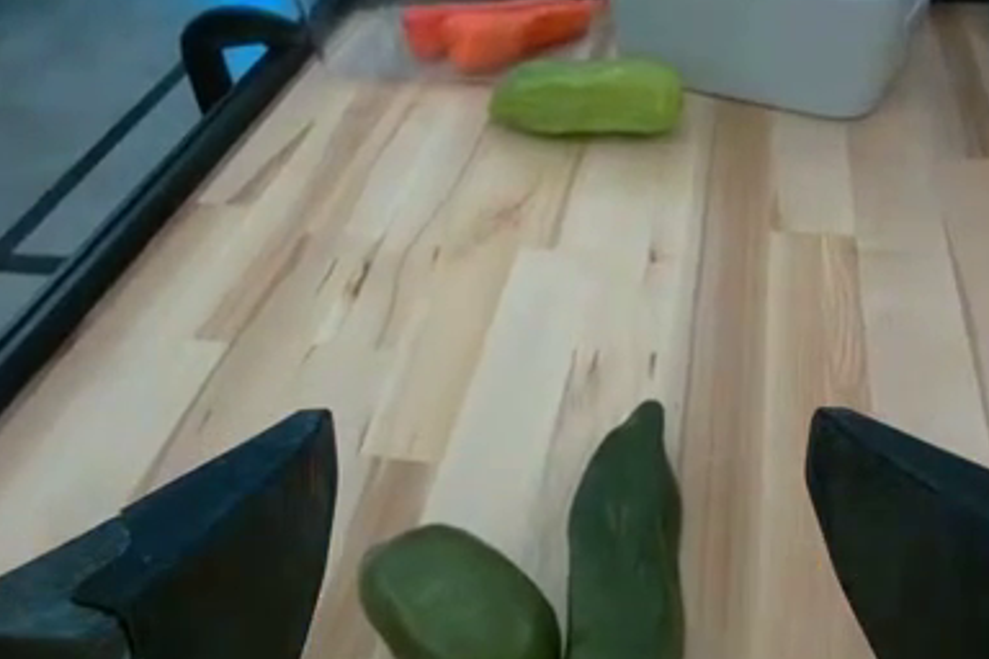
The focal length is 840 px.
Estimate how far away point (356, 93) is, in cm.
61.9
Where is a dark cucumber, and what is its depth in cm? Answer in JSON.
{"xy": [627, 624], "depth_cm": 26.2}
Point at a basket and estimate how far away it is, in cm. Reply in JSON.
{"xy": [776, 16], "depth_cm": 49.0}
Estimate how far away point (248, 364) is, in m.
0.416
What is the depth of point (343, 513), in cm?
34.2
